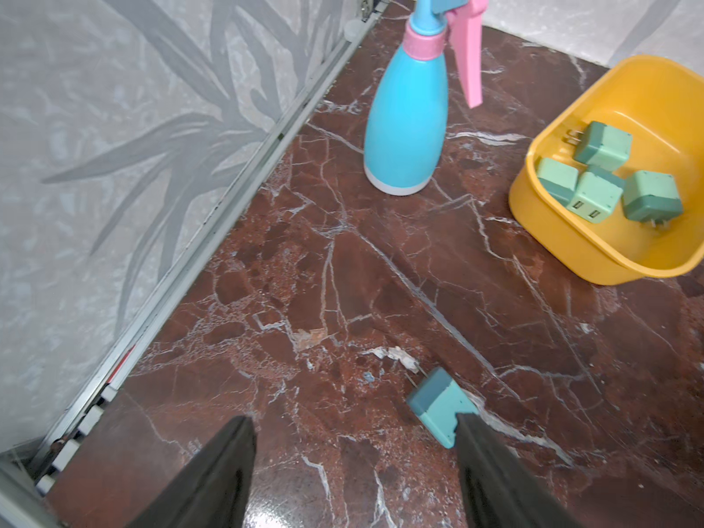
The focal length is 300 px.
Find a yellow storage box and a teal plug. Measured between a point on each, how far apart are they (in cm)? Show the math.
Yellow storage box: at (702, 138), depth ≈ 33.6 cm
Teal plug: at (650, 199), depth ≈ 30.8 cm
Difference in the image plane ≈ 11.2 cm
Depth difference = 33.6 - 30.8 = 2.8 cm
Total distance = sqrt(difference in the image plane^2 + depth difference^2) = sqrt(11.2^2 + 2.8^2) = 11.5 cm
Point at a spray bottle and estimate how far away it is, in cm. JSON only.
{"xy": [406, 122], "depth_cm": 25.9}
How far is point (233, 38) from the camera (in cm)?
31.4
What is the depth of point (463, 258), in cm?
31.6
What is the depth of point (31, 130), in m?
0.201
